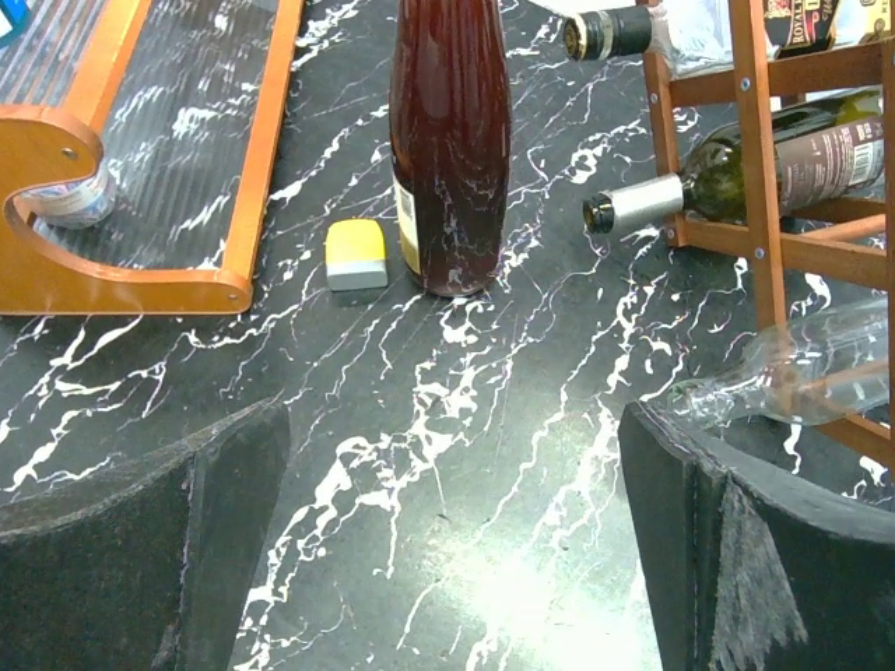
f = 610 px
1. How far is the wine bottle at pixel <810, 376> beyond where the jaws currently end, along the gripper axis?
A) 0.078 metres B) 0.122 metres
B
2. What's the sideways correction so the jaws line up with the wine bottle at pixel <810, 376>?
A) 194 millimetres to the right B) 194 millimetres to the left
A
